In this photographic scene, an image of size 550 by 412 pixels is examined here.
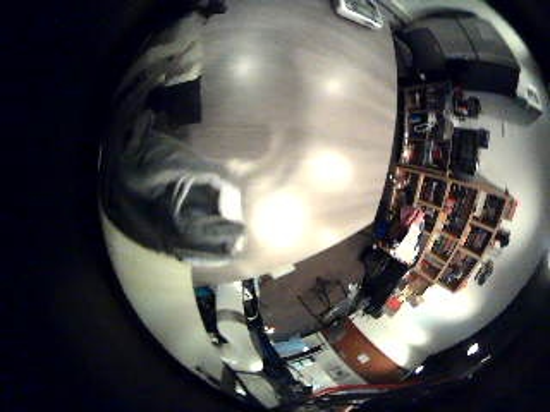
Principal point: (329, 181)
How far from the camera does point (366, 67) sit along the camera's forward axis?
27.7cm

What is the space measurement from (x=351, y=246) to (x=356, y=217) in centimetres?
164.1

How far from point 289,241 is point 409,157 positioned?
6.511ft

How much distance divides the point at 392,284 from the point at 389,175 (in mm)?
1904

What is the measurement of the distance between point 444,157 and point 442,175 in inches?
13.48

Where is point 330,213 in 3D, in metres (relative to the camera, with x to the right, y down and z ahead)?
(0.003, 0.085, 0.333)

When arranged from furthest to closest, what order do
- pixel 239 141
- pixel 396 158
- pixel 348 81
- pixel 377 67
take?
pixel 396 158 → pixel 377 67 → pixel 348 81 → pixel 239 141

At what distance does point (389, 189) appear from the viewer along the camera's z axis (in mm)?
1969

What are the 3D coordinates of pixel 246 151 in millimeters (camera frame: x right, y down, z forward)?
(-145, -52, 198)

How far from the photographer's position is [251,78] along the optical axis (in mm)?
164

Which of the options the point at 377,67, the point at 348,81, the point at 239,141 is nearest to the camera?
the point at 239,141

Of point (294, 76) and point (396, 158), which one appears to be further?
point (396, 158)

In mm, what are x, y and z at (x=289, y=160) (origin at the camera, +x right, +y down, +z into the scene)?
(-79, -41, 244)

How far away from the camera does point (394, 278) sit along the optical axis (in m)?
1.76

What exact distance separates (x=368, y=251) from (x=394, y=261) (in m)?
0.52

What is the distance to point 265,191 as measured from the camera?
0.23 metres

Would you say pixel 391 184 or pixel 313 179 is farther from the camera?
pixel 391 184

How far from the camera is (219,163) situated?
0.581 ft

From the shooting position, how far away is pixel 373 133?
34.4 centimetres

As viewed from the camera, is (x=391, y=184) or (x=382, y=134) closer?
(x=382, y=134)

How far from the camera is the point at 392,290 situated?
169.2 cm

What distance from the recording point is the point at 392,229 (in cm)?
127.4

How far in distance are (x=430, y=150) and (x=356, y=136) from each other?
64.18 inches
